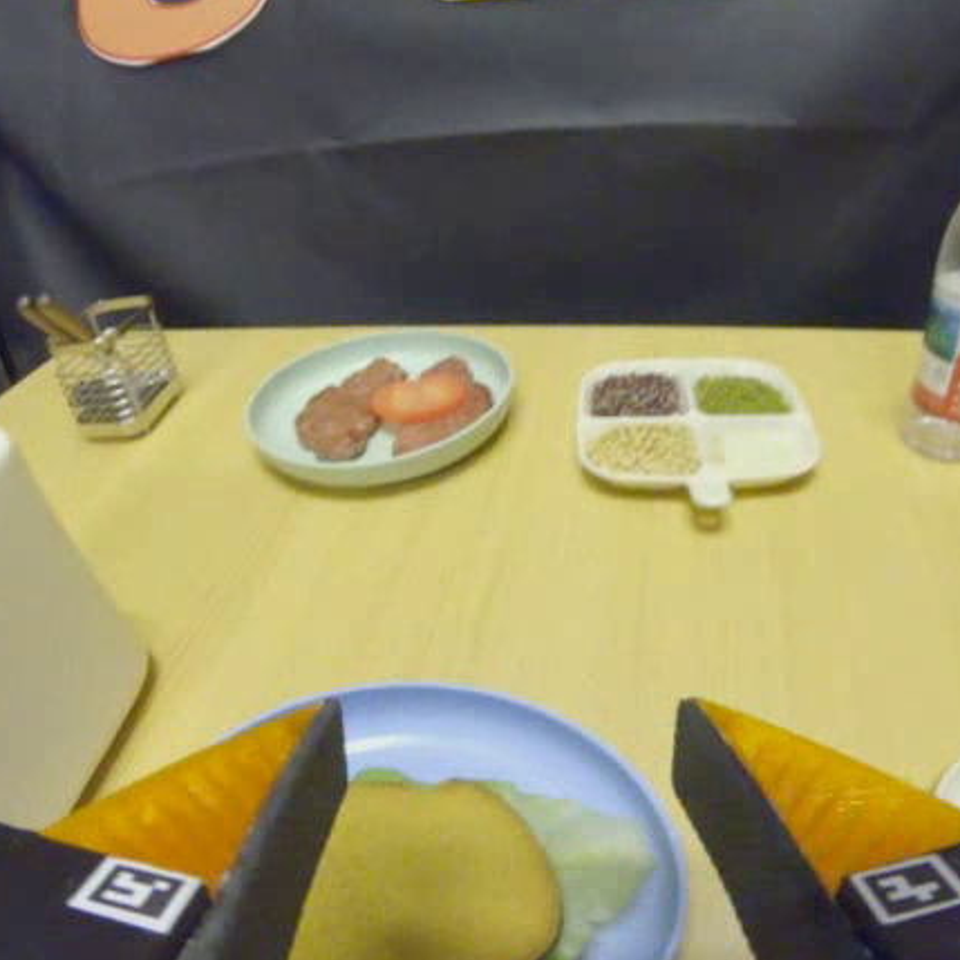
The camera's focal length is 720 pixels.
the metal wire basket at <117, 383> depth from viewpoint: 51 cm
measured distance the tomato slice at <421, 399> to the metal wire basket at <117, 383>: 25 cm
